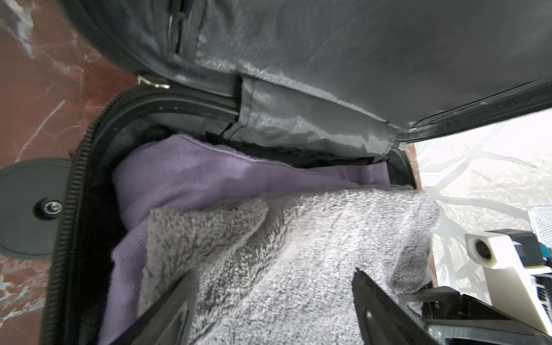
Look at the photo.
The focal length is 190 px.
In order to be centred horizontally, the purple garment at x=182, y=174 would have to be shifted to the right.
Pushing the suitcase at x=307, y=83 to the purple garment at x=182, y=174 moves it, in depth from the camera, closer
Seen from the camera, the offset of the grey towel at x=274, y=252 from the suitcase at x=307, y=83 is 27 mm to the left, 114 mm down and 42 mm back.
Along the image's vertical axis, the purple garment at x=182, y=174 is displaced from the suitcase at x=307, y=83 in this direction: down.
